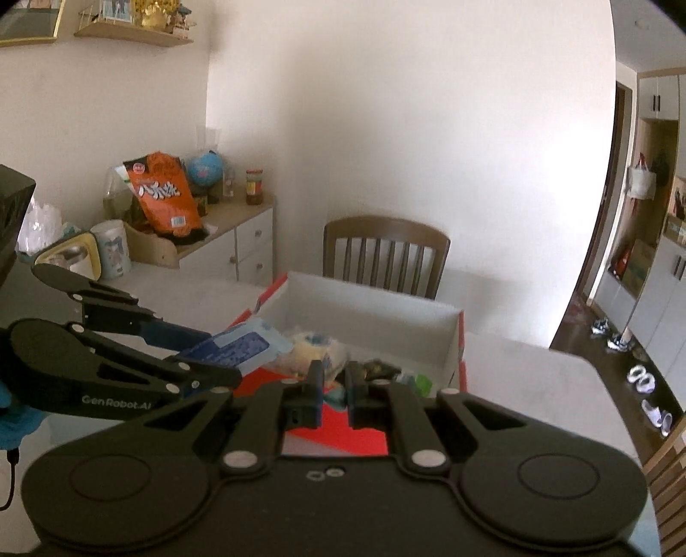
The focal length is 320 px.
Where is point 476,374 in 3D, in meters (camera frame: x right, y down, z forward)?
(0.231, 0.133, 0.473)

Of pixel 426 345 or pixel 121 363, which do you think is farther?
pixel 426 345

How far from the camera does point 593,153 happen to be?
0.813m

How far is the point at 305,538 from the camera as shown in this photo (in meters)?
0.037

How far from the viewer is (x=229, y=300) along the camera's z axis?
0.612 m

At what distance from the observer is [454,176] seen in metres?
1.030

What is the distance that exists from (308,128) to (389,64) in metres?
0.391

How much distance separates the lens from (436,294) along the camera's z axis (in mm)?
1180

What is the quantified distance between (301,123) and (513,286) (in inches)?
41.17

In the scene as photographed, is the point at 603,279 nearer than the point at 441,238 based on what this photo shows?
No

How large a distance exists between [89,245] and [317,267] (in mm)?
920

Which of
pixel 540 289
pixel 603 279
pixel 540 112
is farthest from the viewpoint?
pixel 603 279

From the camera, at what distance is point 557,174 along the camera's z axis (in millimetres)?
906

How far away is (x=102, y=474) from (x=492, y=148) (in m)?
1.212

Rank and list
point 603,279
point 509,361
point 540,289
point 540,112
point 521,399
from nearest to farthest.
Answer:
point 521,399
point 509,361
point 540,112
point 540,289
point 603,279

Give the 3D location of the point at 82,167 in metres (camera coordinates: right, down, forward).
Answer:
(-0.714, -0.355, 0.635)

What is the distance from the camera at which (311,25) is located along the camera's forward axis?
86.8 cm

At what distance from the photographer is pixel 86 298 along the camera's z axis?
0.485ft

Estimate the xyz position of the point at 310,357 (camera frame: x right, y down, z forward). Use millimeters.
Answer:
(-31, 79, 384)

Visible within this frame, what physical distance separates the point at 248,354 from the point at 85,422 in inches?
12.95

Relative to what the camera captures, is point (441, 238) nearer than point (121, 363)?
No

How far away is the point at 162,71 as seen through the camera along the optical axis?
2.610ft

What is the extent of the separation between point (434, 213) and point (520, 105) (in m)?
0.539
